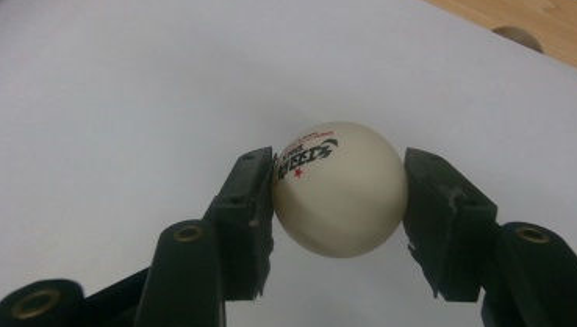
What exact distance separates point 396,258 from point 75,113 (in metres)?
0.24

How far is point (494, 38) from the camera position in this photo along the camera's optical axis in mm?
262

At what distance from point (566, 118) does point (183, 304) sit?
0.30 m

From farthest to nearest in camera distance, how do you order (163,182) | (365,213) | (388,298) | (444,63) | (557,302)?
1. (444,63)
2. (163,182)
3. (388,298)
4. (365,213)
5. (557,302)

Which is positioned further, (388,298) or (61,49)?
(61,49)

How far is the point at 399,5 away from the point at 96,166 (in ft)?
0.85

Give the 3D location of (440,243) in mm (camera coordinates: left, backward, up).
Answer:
(-32, -69, -17)

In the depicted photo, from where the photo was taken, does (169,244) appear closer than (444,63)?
Yes

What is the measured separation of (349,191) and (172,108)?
0.646 feet

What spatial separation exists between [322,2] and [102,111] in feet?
0.62

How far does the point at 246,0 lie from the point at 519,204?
0.25 m

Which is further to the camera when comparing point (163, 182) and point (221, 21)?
point (221, 21)

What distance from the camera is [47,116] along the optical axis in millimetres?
241

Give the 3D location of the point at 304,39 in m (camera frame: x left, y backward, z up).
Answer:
(-0.012, -0.262, 0.096)

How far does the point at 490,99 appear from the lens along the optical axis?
9.62 inches

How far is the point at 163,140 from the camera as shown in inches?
9.27

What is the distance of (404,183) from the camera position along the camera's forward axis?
0.270 feet

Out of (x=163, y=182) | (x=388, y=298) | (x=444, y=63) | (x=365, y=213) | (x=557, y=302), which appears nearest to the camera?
(x=557, y=302)

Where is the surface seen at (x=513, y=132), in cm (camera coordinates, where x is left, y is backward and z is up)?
(-16.2, -23.6, 2.2)

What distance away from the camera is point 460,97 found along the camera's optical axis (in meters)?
0.24

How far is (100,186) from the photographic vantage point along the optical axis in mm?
225

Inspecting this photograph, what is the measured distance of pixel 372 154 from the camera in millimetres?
81

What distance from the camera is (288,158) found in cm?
8.5
